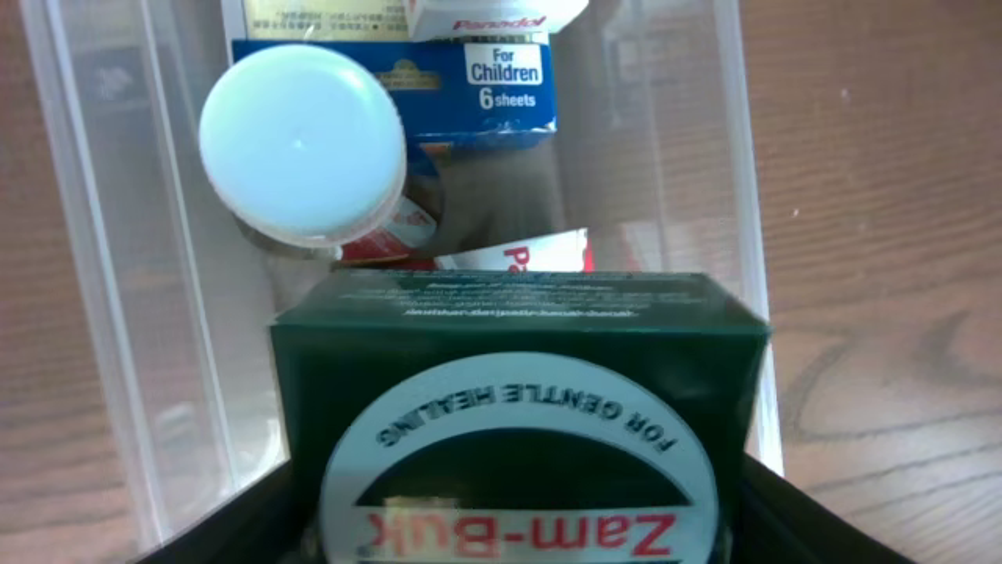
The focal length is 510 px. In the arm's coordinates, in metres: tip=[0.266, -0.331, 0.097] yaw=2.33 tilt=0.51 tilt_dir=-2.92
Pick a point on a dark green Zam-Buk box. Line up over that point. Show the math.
Dark green Zam-Buk box: pixel (520, 404)
Where the gripper would land: (499, 463)
Error right in the image ≈ -0.005 m, after correcting for the viewing angle (in raw pixels, the point is right of the landing spot)
Error up in the image ≈ 0.019 m
Image right, in the arm's axes = (cos(yaw), sin(yaw)) = (cos(2.33), sin(2.33)) = (-0.688, 0.725)
Image up, in the arm's axes = (-sin(yaw), cos(yaw)) = (-0.725, -0.688)
Move = error right * image right + error up * image up = -0.005 * (-0.688, 0.725) + 0.019 * (-0.725, -0.688) = (-0.010, -0.017) m
Target = tip + move = (0.266, -0.331) + (-0.010, -0.017) = (0.256, -0.348) m
Distance to move = sqrt((-0.010)^2 + (-0.017)^2) = 0.01972 m
Lined up before the move (within 0.02 m)? 0.01972 < 0.02, so yes
